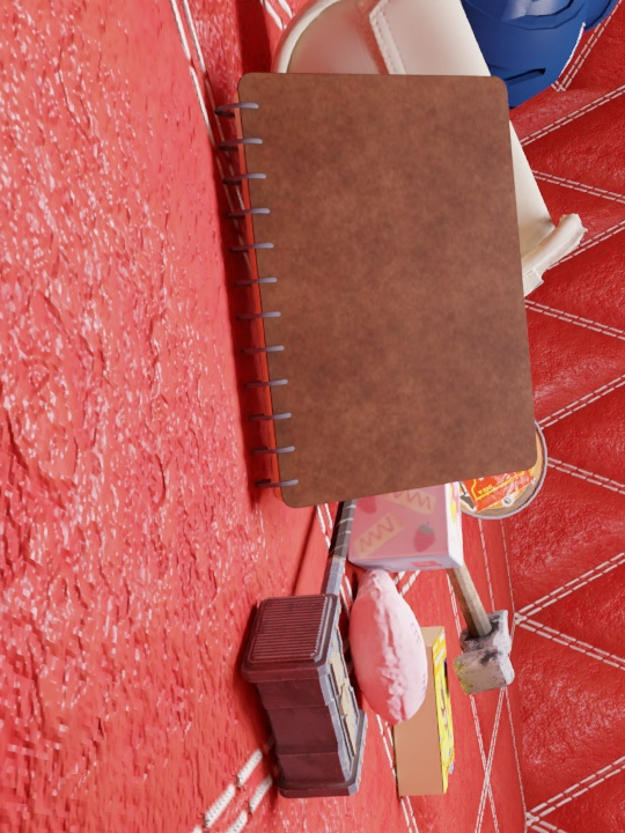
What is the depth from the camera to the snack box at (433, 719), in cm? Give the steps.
Edges: (421, 627), (432, 794)
Actual size across the line of sight ~ 14.9 cm
Size in pixels = sqrt((432 - 421)**2 + (794 - 627)**2) = 167 px
Focal length ~ 1060 px
Distance = focal length * actual size / size in pixels = 1060 * 14.9 / 167 = 94.6 cm
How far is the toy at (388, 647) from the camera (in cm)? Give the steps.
Edges: (373, 569), (401, 722)
Actual size across the line of sight ~ 11.4 cm
Size in pixels = sqrt((401 - 373)**2 + (722 - 569)**2) = 156 px
Distance = focal length * actual size / size in pixels = 1060 * 11.4 / 156 = 77.5 cm
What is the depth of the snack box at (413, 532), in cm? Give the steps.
Edges: (352, 527), (462, 527)
Actual size across the line of sight ~ 8.5 cm
Size in pixels = 462 - 352 = 110 px
Distance = focal length * actual size / size in pixels = 1060 * 8.5 / 110 = 81.9 cm
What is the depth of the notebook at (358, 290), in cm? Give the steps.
Edges: (355, 73), (393, 493)
Actual size across the line of sight ~ 23.2 cm
Size in pixels = sqrt((393 - 355)**2 + (493 - 73)**2) = 422 px
Distance = focal length * actual size / size in pixels = 1060 * 23.2 / 422 = 58.3 cm
